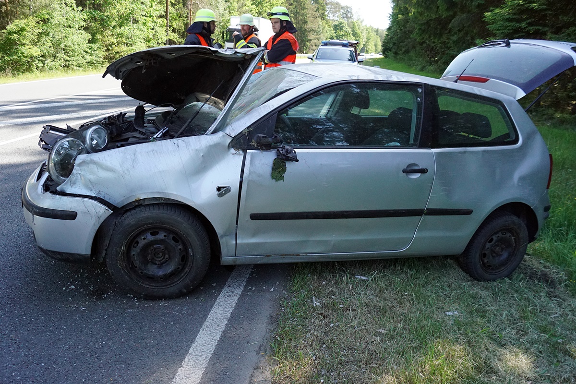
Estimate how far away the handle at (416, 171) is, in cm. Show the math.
Edges: (402, 171), (427, 170)
Real size ≈ 16.5 cm
Apparent size = √((427 - 402)² + (171 - 170)²) = 25 px
Focal length ≈ 430 px
Depth = focal length · real size / apparent size = 430 · 16.5 / 25 = 283.8 cm
